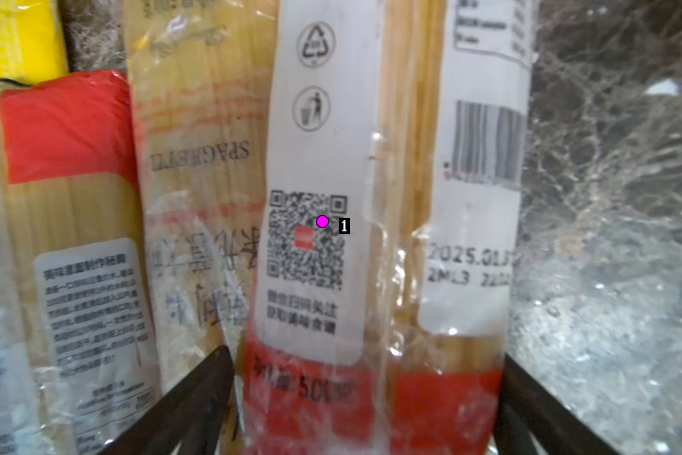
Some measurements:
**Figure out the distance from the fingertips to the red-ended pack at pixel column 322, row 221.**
Looks like 0.053 m.

